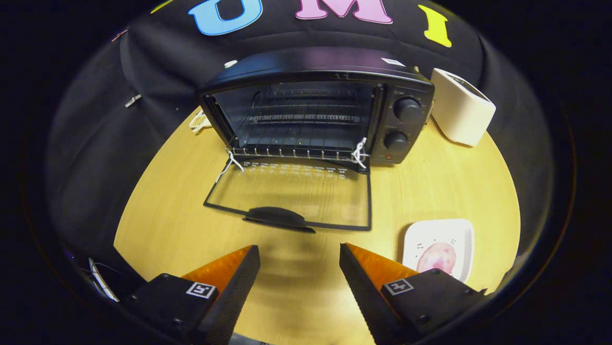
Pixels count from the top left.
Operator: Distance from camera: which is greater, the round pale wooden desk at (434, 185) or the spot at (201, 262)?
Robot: The round pale wooden desk at (434, 185)
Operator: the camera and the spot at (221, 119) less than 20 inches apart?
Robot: Yes
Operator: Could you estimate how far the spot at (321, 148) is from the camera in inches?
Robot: 11.0 inches
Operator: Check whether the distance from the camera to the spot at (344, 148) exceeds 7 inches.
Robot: Yes
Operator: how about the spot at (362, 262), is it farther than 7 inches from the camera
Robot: No
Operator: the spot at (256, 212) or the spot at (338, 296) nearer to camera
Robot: The spot at (338, 296)
